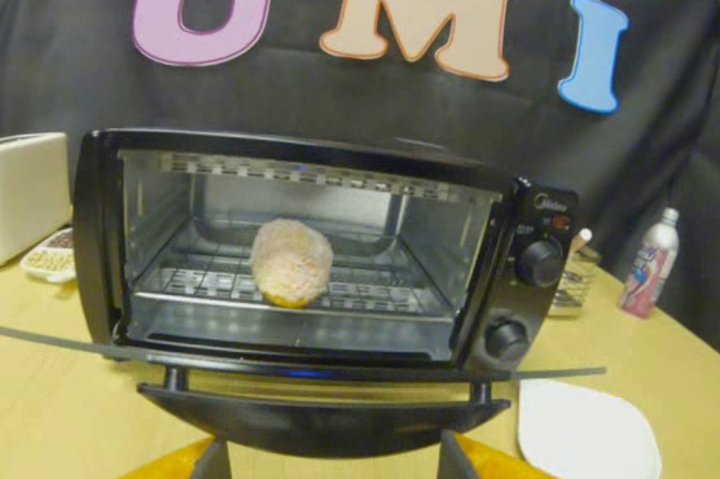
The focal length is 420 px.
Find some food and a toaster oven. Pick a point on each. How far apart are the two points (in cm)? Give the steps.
Food: at (288, 247), depth ≈ 28.2 cm
Toaster oven: at (443, 232), depth ≈ 35.8 cm
Gap in the image plane ≈ 12.7 cm
Depth gap = 35.8 − 28.2 = 7.6 cm
Straight-line distance = √(gap in the image plane² + depth gap²) = √(12.7² + 7.6²) = 14.8 cm
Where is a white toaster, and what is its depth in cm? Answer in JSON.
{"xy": [0, 196], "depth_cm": 37.1}
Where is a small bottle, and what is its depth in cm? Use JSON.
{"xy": [657, 254], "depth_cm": 49.5}
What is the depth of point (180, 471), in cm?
11.3
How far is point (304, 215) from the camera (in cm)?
47.6
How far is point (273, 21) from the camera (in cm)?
58.3
